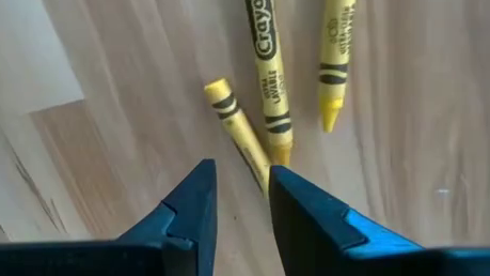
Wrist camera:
end effector tip to the short yellow crayon seen at 233,123 distance ... 1 inch.
